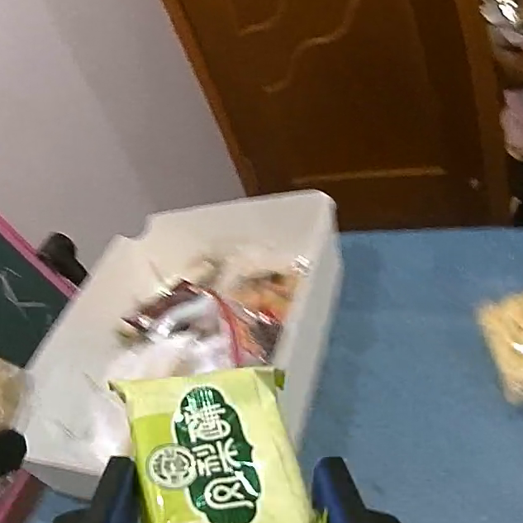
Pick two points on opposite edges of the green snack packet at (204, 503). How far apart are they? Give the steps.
Physical span ≈ 3.6 cm
Edges: (141, 511), (310, 491)
Apparent span = sqrt((310 - 141)^2 + (511 - 491)^2) = 170 px
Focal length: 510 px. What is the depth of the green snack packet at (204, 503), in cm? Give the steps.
Distance from the camera = focal length * physical span / apparent span = 510 * 3.6 / 170 = 10.8 cm
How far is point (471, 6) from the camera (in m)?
0.98
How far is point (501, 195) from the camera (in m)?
1.34
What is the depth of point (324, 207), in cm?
45.0
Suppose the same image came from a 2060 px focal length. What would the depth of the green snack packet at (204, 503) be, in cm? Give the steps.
Distance from the camera = focal length * physical span / apparent span = 2060 * 3.6 / 170 = 43.6 cm
